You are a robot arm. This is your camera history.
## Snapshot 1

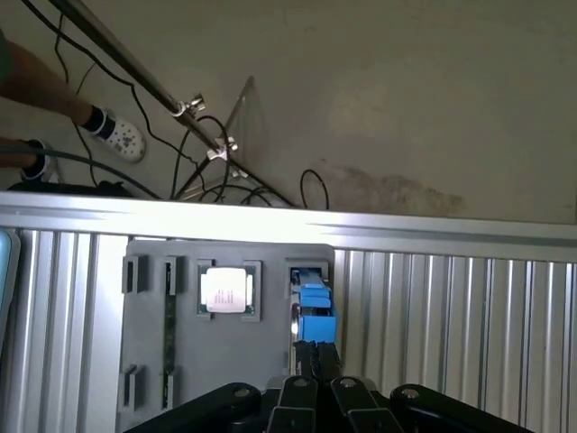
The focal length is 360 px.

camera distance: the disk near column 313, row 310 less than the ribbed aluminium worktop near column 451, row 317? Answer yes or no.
Yes
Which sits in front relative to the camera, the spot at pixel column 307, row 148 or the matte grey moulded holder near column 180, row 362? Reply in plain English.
Between the spot at pixel column 307, row 148 and the matte grey moulded holder near column 180, row 362, the one closer to the camera is the matte grey moulded holder near column 180, row 362.
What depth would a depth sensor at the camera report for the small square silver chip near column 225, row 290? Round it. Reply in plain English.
From the viewpoint of this photo, the small square silver chip near column 225, row 290 is 33 cm away.
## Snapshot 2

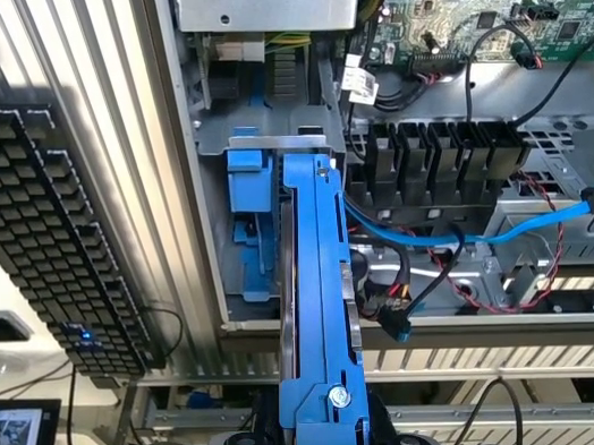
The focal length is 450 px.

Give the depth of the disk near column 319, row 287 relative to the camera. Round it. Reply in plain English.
The disk near column 319, row 287 appears at a camera distance of 16 cm.
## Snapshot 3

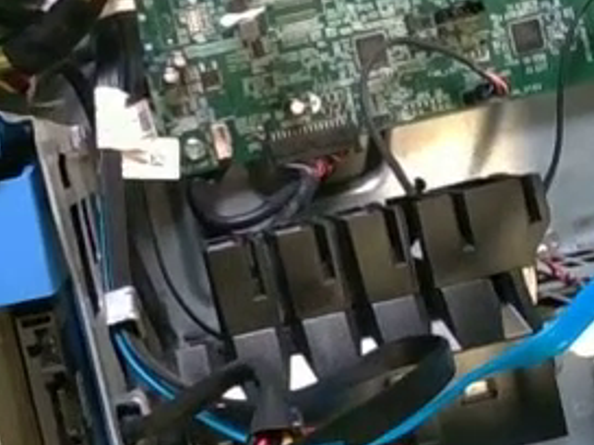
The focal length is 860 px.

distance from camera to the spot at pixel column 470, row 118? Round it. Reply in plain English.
Along the camera's viewing axis, the spot at pixel column 470, row 118 is 35 cm out.
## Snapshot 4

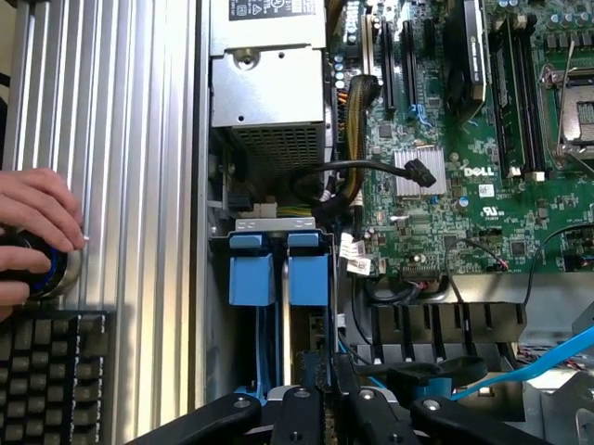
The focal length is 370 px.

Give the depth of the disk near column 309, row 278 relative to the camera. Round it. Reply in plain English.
In camera coordinates, the disk near column 309, row 278 has a depth of 20 cm.
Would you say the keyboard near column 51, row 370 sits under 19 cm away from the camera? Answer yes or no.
No
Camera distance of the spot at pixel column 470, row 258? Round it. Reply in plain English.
The distance between the lens and the spot at pixel column 470, row 258 is 33 cm.
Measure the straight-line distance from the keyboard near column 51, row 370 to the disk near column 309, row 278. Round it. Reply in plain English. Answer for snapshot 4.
Taking depth into account, the keyboard near column 51, row 370 and the disk near column 309, row 278 are 28 cm apart.
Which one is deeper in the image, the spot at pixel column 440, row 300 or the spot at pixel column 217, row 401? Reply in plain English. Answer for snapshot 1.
Of the spot at pixel column 217, row 401 and the spot at pixel column 440, row 300, the one with the larger depth is the spot at pixel column 440, row 300.
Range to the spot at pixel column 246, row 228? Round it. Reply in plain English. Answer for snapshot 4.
The scene depth at the spot at pixel column 246, row 228 is 20 cm.
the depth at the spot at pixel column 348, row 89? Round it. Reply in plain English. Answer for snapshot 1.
The distance between the lens and the spot at pixel column 348, row 89 is 123 cm.
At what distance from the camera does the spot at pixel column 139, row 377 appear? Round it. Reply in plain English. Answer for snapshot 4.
Judging by eye, the spot at pixel column 139, row 377 is 35 cm from the camera.
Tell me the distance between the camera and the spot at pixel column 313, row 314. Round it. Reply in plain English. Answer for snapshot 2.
The spot at pixel column 313, row 314 sits 15 cm from the camera.
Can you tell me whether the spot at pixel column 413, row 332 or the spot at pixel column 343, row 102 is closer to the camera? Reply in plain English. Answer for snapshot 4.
Between the spot at pixel column 413, row 332 and the spot at pixel column 343, row 102, the lens is nearest to the spot at pixel column 413, row 332.
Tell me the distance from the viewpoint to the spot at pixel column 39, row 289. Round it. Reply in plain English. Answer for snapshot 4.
Along the camera's viewing axis, the spot at pixel column 39, row 289 is 35 cm out.
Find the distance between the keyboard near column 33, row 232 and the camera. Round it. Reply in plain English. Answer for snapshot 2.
Looking through the camera, the keyboard near column 33, row 232 is about 42 cm away.
